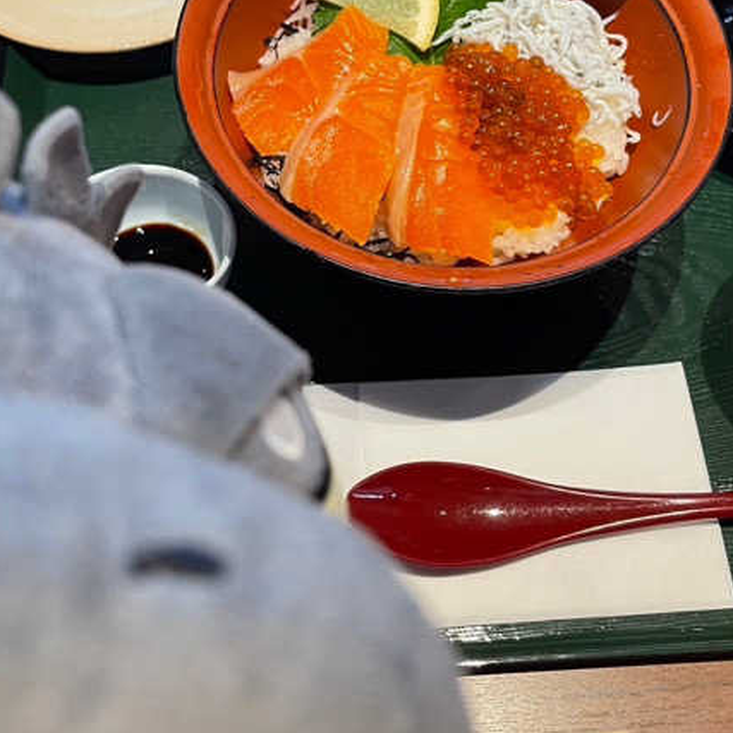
Please work out how wide the salmon sashimi slice at (440, 179) is.
~0.030 m
What size is the white paper napkin at (555, 452) along its longest edge?
~0.140 m
From this vantage point, how far off is the salmon sashimi slice at (440, 179)?
~0.408 m
Say which is more distant from the camera: the red lacquer spoon at (574, 514) or the red donburi bowl at (654, 69).
the red donburi bowl
